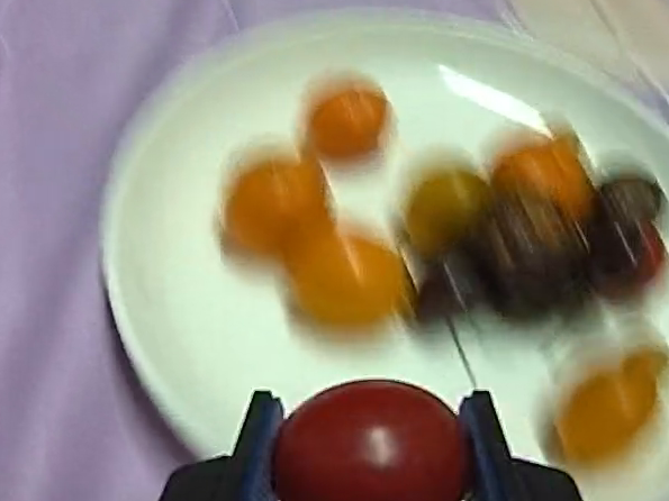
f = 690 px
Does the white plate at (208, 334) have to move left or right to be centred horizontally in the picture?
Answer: right
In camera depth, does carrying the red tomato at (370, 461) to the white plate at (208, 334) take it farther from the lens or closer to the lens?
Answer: farther
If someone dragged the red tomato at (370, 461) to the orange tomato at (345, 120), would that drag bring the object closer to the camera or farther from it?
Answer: farther
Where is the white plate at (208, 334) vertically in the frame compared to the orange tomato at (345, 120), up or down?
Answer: down
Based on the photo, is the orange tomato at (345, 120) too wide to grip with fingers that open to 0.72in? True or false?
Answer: true
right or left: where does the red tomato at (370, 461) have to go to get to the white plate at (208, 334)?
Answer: left
